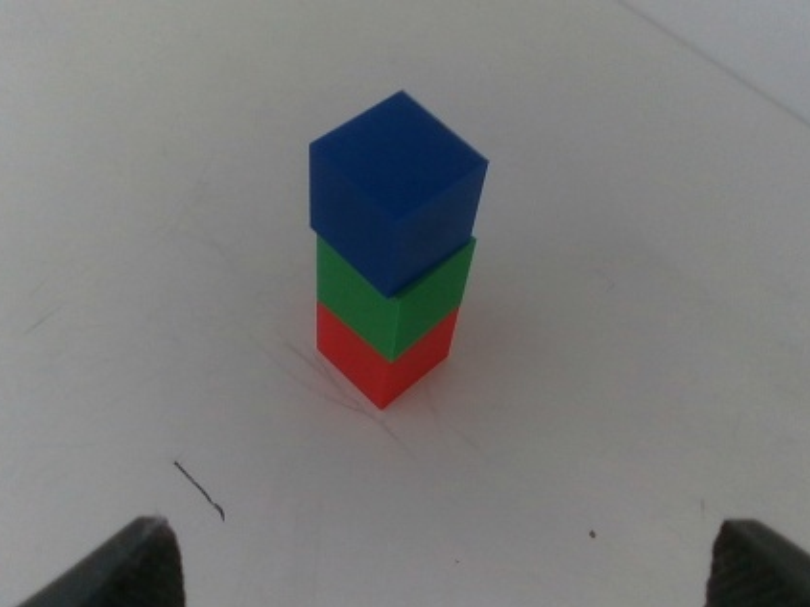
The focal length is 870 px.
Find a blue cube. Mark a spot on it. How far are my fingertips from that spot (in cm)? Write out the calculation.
Where the fingertips would meet: at (451, 575), depth ≈ 11.9 cm
Blue cube: at (396, 171), depth ≈ 32.4 cm
Forward = object depth - fingertip depth = 32.4 - 11.9 = 20.5 cm
Right of the fingertips ≈ -0.9 cm
Down from the fingertips ≈ -9.6 cm
Total distance = √(forward² + right² + down²) = √(20.5² + (-0.9)² + (-9.6)²) = 22.7 cm
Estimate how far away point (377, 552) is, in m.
0.40
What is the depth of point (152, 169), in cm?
50.3
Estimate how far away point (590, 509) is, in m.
0.42
